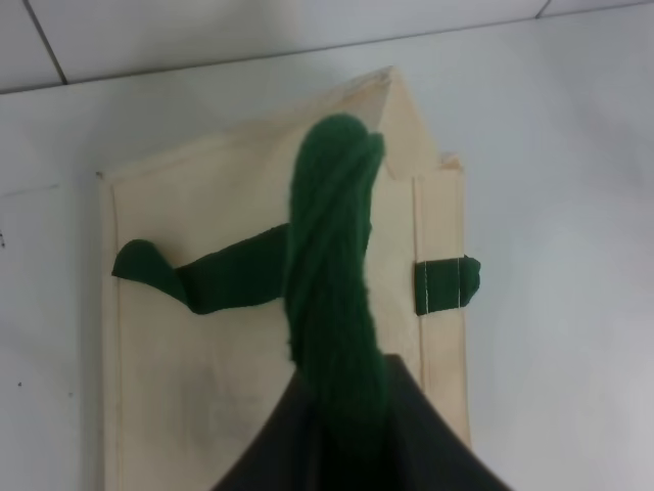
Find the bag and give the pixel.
205,339
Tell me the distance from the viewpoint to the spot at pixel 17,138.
45.2 centimeters
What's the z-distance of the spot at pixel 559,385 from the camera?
48.5 centimeters
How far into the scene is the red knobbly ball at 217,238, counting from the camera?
The camera can't see the red knobbly ball from here.
